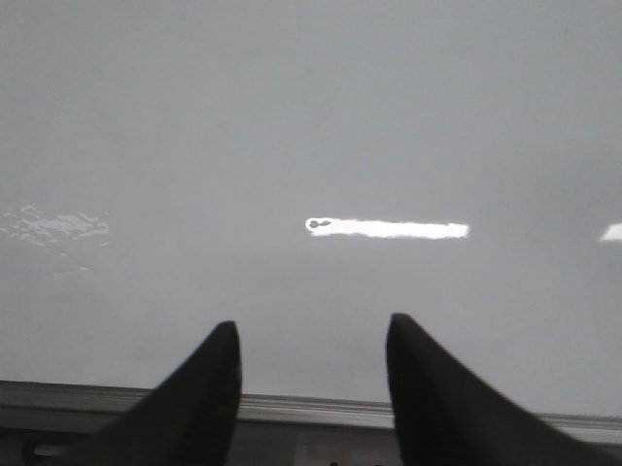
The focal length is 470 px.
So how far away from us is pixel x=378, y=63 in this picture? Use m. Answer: 0.354
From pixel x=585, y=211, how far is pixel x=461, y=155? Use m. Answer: 0.094
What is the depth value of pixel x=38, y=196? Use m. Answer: 0.375
